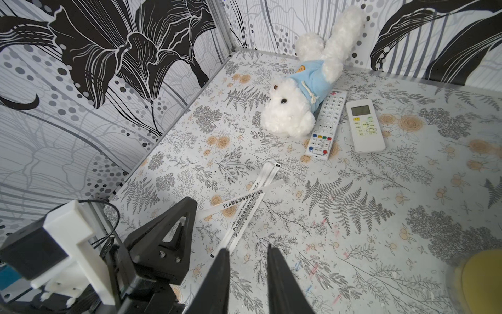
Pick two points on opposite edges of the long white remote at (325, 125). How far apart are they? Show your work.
Actual size ≈ 17.7 cm
Edge pixels: (316, 157), (336, 89)
Size in pixels = √((336 − 316)² + (157 − 89)²) = 71 px
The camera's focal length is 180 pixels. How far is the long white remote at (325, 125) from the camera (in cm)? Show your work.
Distance = focal length × actual size ÷ size in pixels = 180 × 17.7 ÷ 71 = 44.9 cm
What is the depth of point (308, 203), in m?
0.366
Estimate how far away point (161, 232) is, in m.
0.193
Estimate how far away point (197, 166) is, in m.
0.500
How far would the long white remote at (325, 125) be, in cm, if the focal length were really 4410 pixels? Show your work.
Distance = focal length × actual size ÷ size in pixels = 4410 × 17.7 ÷ 71 = 1099.4 cm
